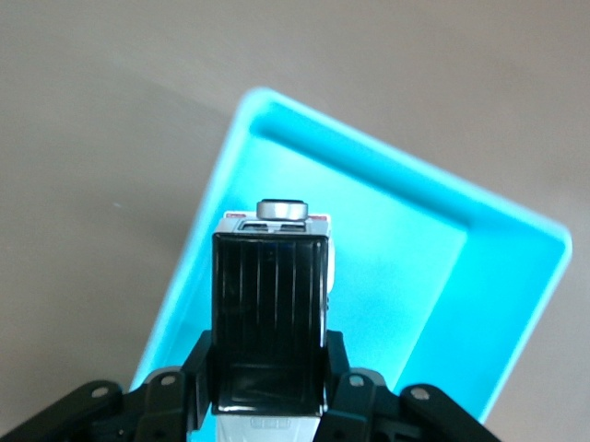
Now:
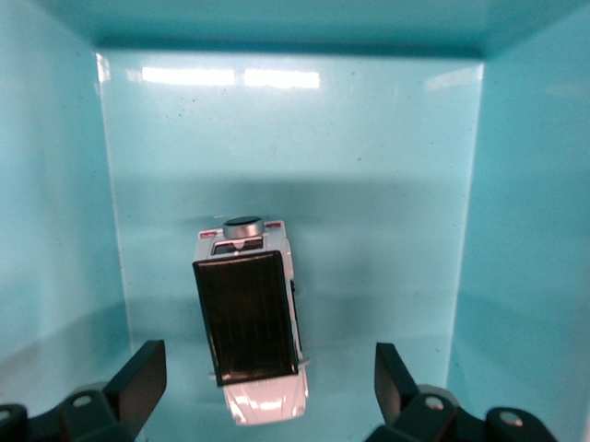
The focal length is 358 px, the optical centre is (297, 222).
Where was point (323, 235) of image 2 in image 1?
[338, 294]
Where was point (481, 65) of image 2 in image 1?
[466, 231]
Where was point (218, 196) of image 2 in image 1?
hidden
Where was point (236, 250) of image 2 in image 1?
moved
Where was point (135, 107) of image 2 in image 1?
[264, 174]
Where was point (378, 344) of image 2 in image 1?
on the gripper
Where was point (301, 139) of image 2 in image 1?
[350, 232]
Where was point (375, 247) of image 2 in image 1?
[366, 314]
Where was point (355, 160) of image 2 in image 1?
[376, 256]
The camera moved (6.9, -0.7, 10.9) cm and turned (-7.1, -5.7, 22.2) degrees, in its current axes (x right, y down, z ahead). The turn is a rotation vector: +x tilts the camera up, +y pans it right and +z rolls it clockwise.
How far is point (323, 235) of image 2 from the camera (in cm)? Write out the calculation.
Match in image 1: (338, 294)
Lens distortion: small
Corrected for the turn = (338, 294) rotated by (7.1, 5.7, -22.2) degrees = (389, 223)
Disparity in x = 389 - 323 = 66 px
Pixels from centre = 389 - 297 = 92 px
Depth = (focal length * move right - pixels from centre * move ahead) / disparity = (358 * 6.9 - 92 * 10.9) / 66 = (2470.2 - 1002.8) / 66 = 1467.4 / 66 = 22.2 cm
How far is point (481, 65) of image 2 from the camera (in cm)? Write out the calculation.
Match in image 1: (466, 231)
Lens distortion: small
Corrected for the turn = (466, 231) rotated by (7.1, 5.7, -22.2) degrees = (495, 110)
Disparity in y = 110 - 65 = 45 px
Pixels from centre = 110 - 222 = -112 px
Depth = (focal length * move down - pixels from centre * move ahead) / disparity = (358 * (-0.7) - (-112) * 10.9) / 45 = (-250.6 - (-1220.8)) / 45 = 970.2 / 45 = 21.6 cm
